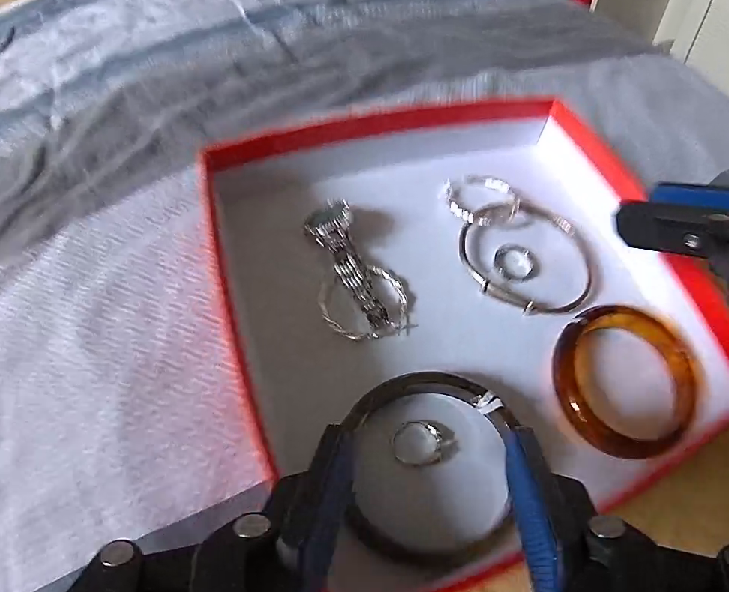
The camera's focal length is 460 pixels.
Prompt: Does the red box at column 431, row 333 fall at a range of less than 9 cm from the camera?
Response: Nope.

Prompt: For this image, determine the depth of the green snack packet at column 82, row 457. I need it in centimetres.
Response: I don't see a green snack packet.

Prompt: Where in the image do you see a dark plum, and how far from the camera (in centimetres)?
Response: I can't find the dark plum in this picture.

